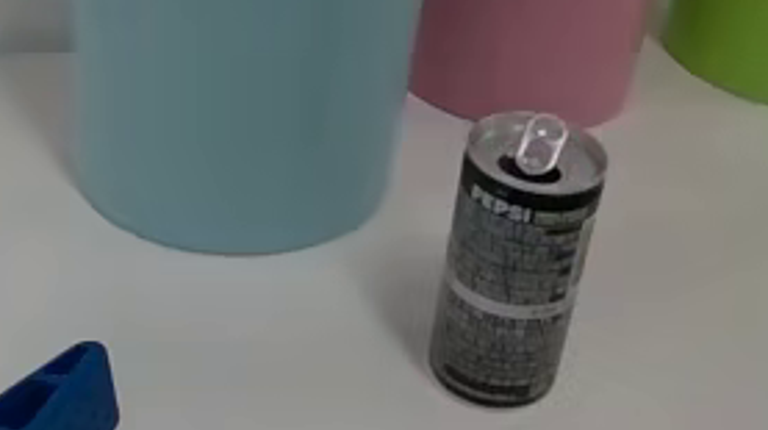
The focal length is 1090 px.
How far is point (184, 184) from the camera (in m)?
0.457
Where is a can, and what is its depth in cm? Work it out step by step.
Position in the image: (522, 215)
Opposite edges: (487, 403), (545, 114)
Size in the image = √((545 - 487)² + (403 - 114)²) = 295 px
Real size ≈ 11.3 cm
Depth = focal length · real size / size in the image = 1090 · 11.3 / 295 = 41.8 cm
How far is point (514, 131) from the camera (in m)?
0.411
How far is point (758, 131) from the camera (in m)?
0.676
